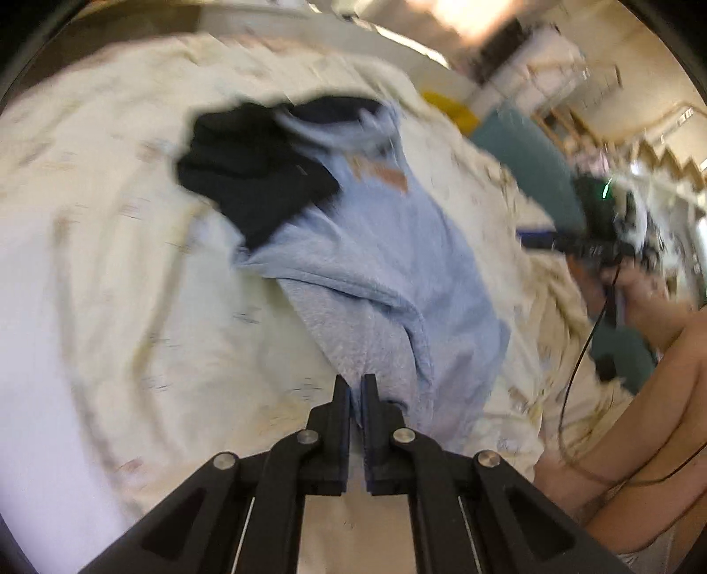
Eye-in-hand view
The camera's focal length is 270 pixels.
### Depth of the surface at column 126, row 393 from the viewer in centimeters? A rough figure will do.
15 centimeters

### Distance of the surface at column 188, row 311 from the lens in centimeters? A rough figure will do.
20 centimeters

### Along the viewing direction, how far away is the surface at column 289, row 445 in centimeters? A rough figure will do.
7 centimeters

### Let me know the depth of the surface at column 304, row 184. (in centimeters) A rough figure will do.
23 centimeters

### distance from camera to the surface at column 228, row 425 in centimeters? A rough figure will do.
18 centimeters

